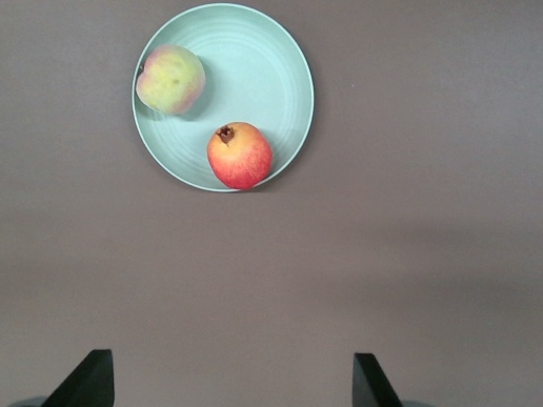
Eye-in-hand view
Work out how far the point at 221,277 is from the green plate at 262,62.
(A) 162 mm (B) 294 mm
B
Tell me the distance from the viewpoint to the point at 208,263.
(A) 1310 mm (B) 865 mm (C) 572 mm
C
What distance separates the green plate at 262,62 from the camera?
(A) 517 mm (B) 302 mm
A
